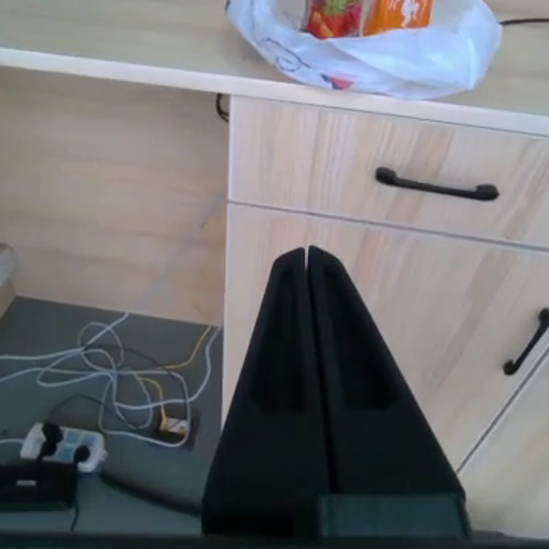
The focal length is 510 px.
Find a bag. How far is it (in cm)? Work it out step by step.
Location: (409, 63)
Endpoints: (256, 49), (494, 49)
Size in the image = 494 - 256 = 238 px
Physical size: about 21.1 cm
Depth = focal length * physical size / size in the image = 510 * 21.1 / 238 = 45.2 cm
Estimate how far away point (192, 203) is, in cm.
116.5
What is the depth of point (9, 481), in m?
1.092
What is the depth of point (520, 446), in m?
0.846
